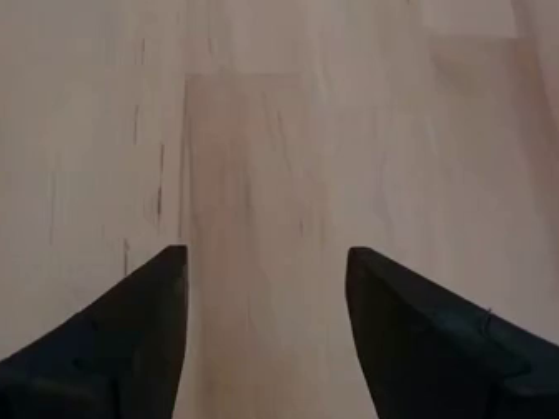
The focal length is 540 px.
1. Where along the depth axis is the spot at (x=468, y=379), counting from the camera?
The spot at (x=468, y=379) has a depth from the camera of 0.068 meters.
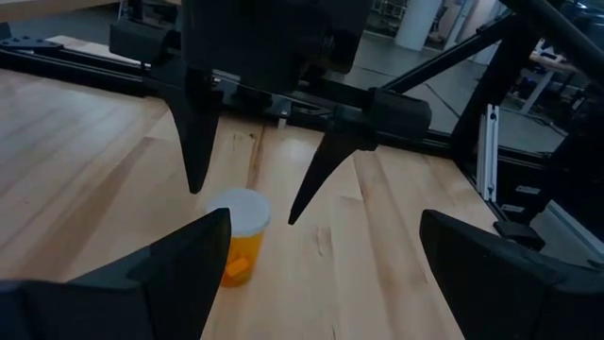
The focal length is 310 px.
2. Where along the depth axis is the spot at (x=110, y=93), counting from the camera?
The spot at (x=110, y=93) has a depth from the camera of 0.449 meters.
